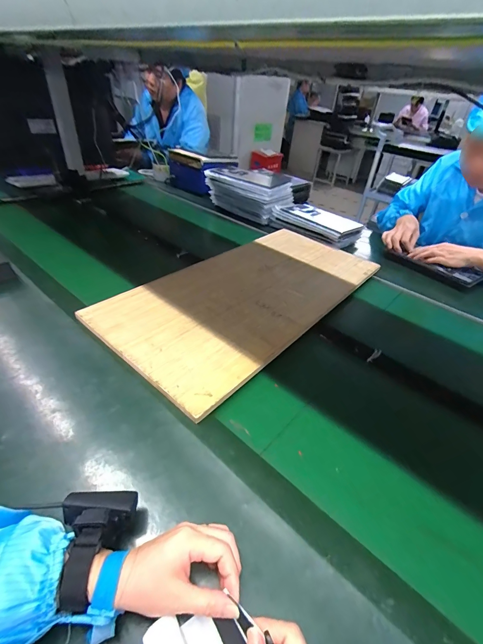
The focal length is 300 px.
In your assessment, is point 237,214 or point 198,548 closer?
point 198,548

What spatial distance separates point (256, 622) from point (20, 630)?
0.190 meters

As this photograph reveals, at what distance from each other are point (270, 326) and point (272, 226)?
58.6 centimetres

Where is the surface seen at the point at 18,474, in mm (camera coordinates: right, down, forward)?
(-283, 195, 370)

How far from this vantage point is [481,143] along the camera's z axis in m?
0.762

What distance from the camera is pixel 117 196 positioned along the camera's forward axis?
4.132ft

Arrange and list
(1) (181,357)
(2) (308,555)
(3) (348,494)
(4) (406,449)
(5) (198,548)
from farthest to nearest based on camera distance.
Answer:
(4) (406,449) → (1) (181,357) → (3) (348,494) → (2) (308,555) → (5) (198,548)

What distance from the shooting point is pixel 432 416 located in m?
0.612

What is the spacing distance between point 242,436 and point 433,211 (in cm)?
104.3

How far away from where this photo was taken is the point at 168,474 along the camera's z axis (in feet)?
1.226

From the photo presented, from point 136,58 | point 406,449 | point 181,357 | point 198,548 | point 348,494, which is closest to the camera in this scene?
point 198,548

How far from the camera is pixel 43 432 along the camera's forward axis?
0.411 m

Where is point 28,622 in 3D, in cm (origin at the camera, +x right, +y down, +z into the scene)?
(-17.2, 24.3, 23.0)

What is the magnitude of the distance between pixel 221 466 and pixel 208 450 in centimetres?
2.9

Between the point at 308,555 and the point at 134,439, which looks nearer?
the point at 308,555

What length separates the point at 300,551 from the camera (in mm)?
315

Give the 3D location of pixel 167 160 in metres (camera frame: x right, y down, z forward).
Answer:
(-0.322, -0.703, 1.340)

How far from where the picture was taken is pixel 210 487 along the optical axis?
0.362 metres

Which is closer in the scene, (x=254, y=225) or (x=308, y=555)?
(x=308, y=555)

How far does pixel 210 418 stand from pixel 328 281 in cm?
48.2

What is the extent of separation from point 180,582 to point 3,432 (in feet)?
1.064

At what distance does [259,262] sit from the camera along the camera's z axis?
2.600 ft

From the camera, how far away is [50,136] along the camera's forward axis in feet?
3.793
